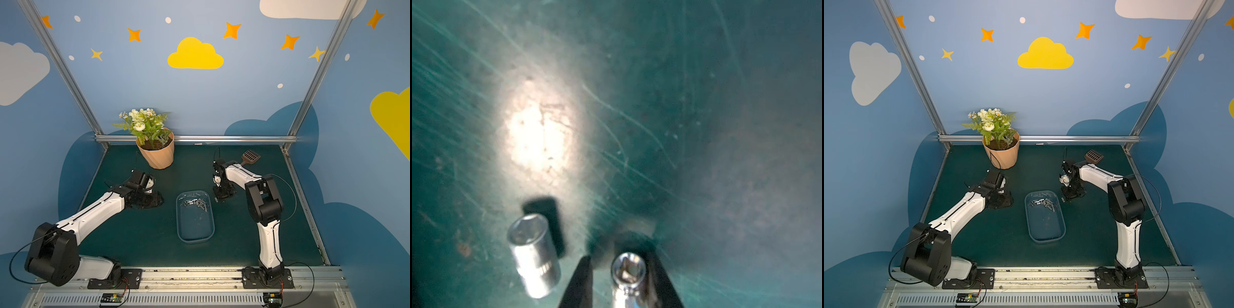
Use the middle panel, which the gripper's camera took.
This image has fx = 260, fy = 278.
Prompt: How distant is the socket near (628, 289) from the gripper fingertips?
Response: 0.5 inches

